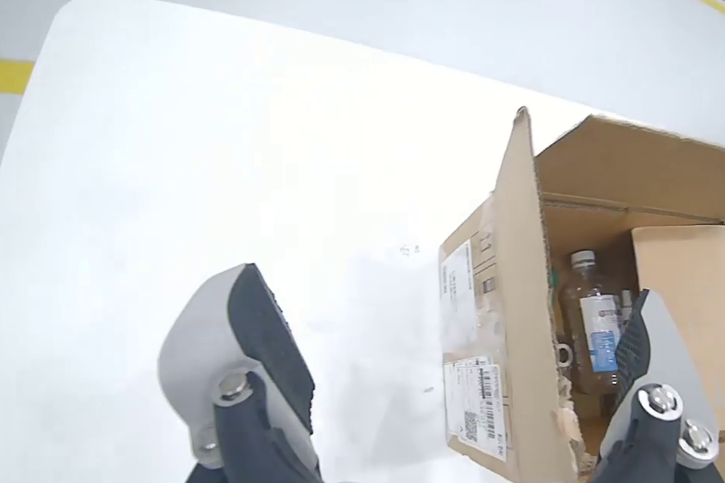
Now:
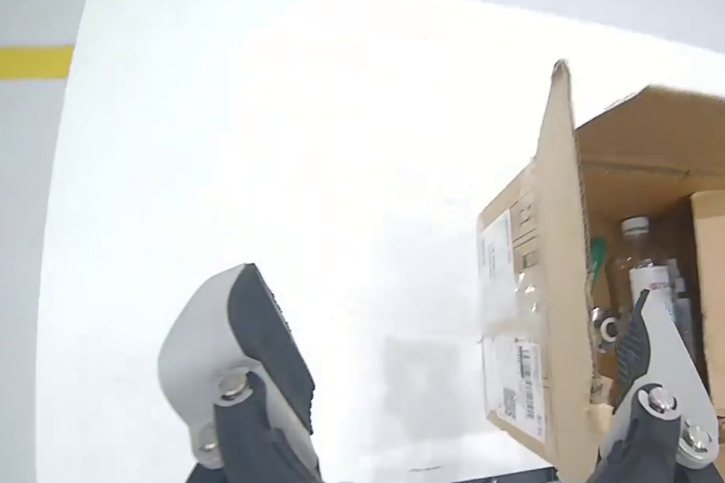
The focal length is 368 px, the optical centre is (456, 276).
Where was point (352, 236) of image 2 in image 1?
[317, 265]
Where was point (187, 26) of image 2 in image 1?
[158, 58]
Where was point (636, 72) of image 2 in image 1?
hidden
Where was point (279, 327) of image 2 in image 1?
on the gripper
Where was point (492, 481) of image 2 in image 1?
out of view
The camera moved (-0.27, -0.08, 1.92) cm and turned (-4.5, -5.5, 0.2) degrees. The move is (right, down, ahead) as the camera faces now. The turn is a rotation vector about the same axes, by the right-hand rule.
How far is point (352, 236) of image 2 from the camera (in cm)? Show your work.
Match in image 1: (317, 265)
Lens distortion: small
With the camera's turn undone = (317, 265) rotated by (4.5, 5.5, -0.2) degrees = (355, 237)
Parallax in x = 355 - 352 = 3 px, too small to triangulate
Estimated depth ≈ 39.5 cm
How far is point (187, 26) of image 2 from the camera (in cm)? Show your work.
Match in image 1: (158, 58)
Lens distortion: too large to triangulate
Estimated depth ≈ 37.2 cm
